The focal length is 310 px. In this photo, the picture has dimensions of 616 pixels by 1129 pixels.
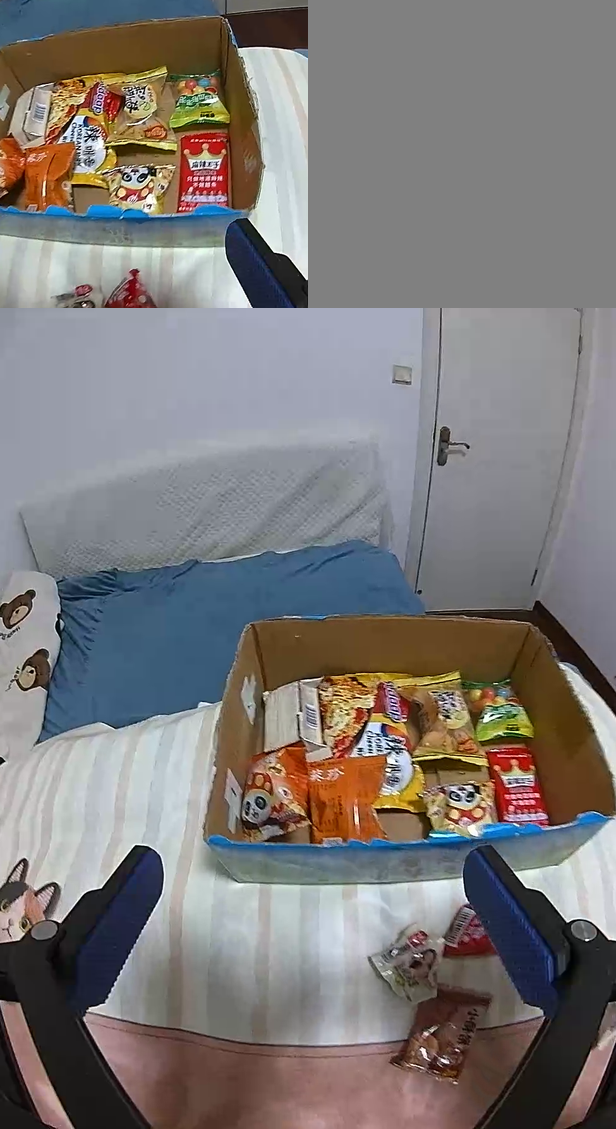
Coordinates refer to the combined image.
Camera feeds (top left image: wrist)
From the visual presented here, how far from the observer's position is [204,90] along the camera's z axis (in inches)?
15.76

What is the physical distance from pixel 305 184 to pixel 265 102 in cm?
13.1

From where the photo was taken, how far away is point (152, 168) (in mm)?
365

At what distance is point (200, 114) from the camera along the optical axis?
14.99 inches

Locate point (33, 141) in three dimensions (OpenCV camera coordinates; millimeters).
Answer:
(-155, -15, 383)

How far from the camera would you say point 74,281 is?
0.322 meters

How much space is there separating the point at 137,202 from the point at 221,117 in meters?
0.144

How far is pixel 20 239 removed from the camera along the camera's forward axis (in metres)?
0.345

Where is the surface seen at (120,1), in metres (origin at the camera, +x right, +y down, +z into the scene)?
(-0.100, -0.487, 0.910)

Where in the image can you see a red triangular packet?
[135,300]

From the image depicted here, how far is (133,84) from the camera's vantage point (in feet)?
1.332

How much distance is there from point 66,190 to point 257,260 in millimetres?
292

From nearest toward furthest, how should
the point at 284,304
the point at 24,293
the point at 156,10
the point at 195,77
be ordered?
the point at 284,304, the point at 24,293, the point at 195,77, the point at 156,10

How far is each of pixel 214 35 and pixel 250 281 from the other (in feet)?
1.075

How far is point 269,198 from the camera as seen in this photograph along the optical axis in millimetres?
345

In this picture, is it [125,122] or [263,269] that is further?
[125,122]

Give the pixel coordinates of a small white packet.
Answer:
[80, 307]

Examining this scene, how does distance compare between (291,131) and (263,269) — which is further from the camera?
(291,131)

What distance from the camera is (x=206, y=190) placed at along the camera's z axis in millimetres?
345
